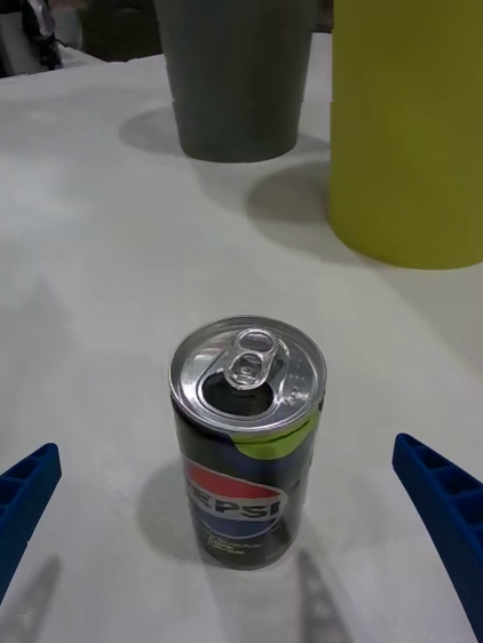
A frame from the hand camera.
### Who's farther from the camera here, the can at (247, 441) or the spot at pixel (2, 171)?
spot at pixel (2, 171)

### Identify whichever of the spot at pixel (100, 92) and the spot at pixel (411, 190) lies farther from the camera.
spot at pixel (100, 92)

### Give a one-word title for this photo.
Pepsi

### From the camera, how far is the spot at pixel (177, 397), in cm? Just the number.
14.0

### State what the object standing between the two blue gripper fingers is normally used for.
It is normally used to hold a drink.

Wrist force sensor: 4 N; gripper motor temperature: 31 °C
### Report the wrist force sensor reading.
The wrist force sensor reads 4 N.

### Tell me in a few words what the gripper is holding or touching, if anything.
Nothing; the fingers are open.

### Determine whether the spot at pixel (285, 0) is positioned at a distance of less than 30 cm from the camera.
No

